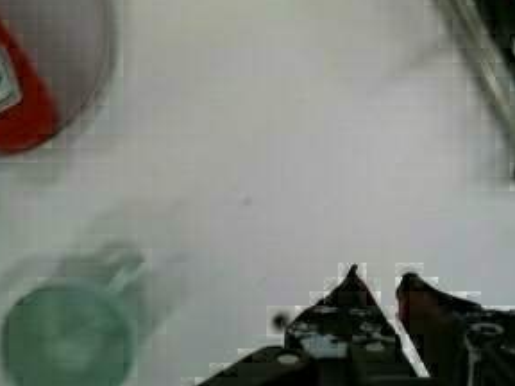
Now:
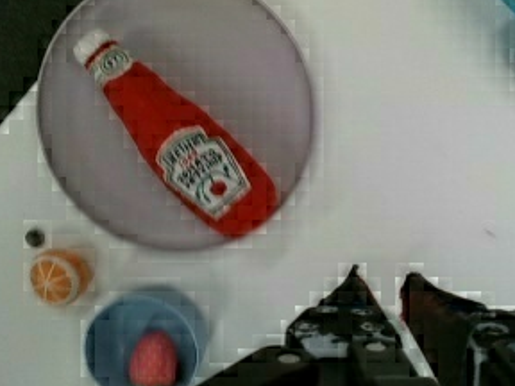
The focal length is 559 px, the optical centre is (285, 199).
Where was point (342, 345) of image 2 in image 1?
on the gripper
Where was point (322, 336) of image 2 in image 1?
on the gripper
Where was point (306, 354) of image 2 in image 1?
on the gripper
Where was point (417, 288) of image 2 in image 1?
on the gripper
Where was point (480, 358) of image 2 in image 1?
on the gripper
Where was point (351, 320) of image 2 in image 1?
on the gripper
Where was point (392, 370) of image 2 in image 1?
on the gripper
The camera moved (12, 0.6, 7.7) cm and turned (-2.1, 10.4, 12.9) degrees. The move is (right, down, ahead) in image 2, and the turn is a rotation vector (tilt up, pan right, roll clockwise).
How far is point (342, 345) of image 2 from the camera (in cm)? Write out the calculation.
Match in image 1: it moves with the camera, so can't triangulate
Depth by eye: about 11.4 cm
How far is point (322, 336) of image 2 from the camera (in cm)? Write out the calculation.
Match in image 1: it moves with the camera, so can't triangulate
Depth by eye: about 12.0 cm
